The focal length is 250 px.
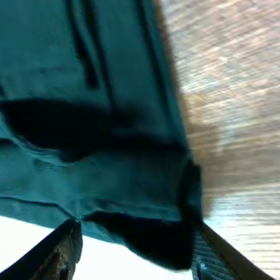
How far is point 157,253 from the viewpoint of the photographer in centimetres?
9.7

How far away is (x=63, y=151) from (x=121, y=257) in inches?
3.80

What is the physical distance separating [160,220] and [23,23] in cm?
8.1

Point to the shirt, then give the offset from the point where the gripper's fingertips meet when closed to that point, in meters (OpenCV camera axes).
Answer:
(43, 78), offset (-0.031, -0.056, -0.009)

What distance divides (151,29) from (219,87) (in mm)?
26

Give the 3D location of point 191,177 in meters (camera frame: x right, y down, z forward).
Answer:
(0.019, 0.014, 0.093)

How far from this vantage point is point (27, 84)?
90 mm

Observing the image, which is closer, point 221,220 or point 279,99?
point 279,99

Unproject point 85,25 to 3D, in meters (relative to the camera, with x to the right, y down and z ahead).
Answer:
(-0.016, -0.033, 0.072)

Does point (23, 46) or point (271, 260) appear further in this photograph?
point (271, 260)

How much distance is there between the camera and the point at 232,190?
9.7 centimetres

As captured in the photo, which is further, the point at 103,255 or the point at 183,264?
the point at 103,255

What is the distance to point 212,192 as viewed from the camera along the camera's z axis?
0.332 ft

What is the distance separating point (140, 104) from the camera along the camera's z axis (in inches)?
3.23

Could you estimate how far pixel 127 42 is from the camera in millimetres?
72

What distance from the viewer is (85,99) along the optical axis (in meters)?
0.086

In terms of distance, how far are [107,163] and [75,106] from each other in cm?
2.3

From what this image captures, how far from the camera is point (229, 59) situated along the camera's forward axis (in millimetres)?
71
